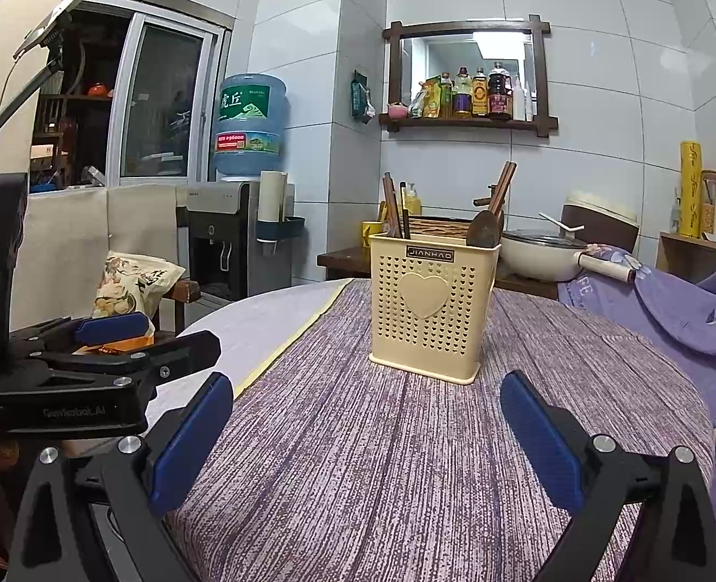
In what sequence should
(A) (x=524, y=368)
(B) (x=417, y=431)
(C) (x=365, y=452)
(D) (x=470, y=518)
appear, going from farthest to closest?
1. (A) (x=524, y=368)
2. (B) (x=417, y=431)
3. (C) (x=365, y=452)
4. (D) (x=470, y=518)

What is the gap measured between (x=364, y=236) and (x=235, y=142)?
63.6 centimetres

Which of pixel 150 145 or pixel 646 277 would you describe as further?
pixel 150 145

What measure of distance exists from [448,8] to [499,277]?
1.288 metres

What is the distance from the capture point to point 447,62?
3.944 feet

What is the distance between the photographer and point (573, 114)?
100.1 centimetres

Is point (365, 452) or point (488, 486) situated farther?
point (365, 452)

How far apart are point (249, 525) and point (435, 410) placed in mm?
204

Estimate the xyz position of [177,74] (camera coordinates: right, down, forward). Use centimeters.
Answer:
(-74.3, -86.8, 100.0)

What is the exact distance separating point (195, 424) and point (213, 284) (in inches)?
47.62

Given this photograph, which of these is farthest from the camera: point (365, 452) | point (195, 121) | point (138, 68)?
point (195, 121)

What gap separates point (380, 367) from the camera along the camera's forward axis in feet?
1.302

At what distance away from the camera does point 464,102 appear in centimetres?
113.6

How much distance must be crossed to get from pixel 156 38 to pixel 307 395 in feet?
4.607

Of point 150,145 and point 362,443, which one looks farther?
point 150,145

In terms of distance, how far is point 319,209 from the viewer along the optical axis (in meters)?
1.197

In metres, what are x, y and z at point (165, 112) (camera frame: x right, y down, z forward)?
(-0.773, -0.700, 1.031)

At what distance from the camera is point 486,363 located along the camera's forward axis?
0.401 meters

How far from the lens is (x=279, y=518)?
0.178m

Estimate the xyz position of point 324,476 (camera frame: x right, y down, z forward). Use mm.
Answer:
(-26, 139, 221)

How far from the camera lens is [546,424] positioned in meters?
0.071

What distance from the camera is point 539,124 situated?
1037mm

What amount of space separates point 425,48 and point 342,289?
50.42 inches
